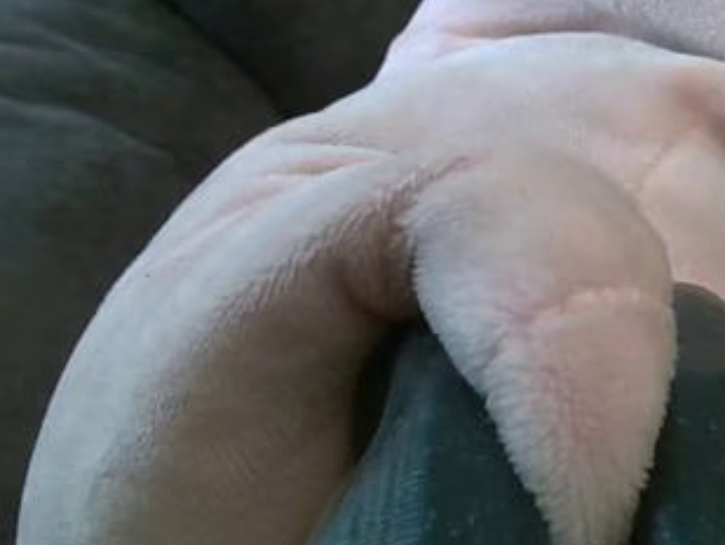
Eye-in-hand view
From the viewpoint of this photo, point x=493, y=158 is 72 mm away.
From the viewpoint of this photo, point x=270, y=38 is 581 mm away.
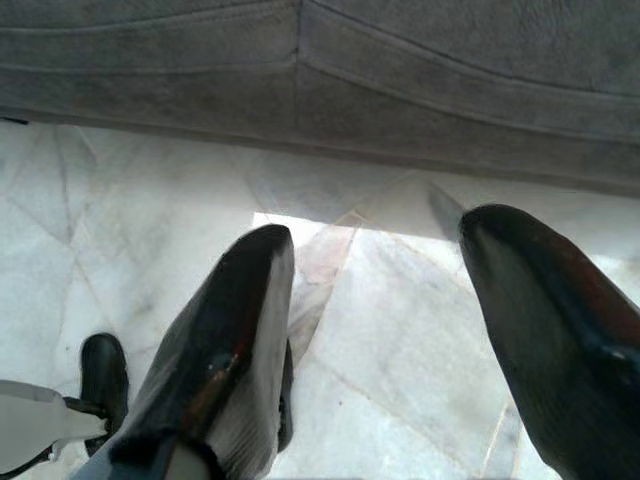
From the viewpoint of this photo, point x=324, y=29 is 277 mm away.
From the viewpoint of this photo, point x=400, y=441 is 607 mm away.
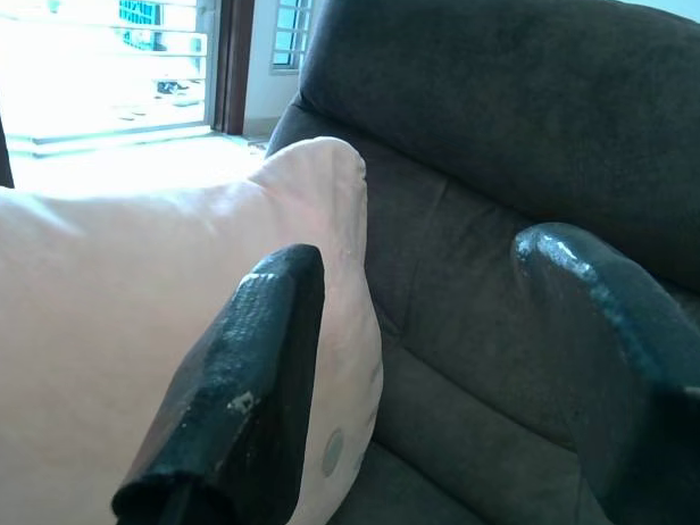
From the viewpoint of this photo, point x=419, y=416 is 498 mm away.
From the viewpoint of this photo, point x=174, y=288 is 269 mm away.
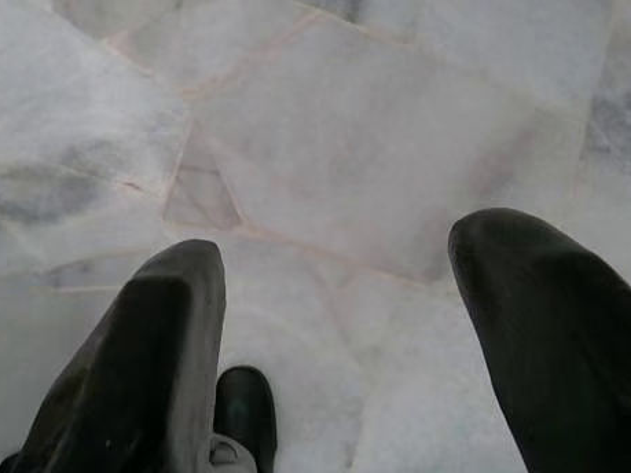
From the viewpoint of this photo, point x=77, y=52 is 709 mm away.
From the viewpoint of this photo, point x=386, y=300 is 650 mm away.
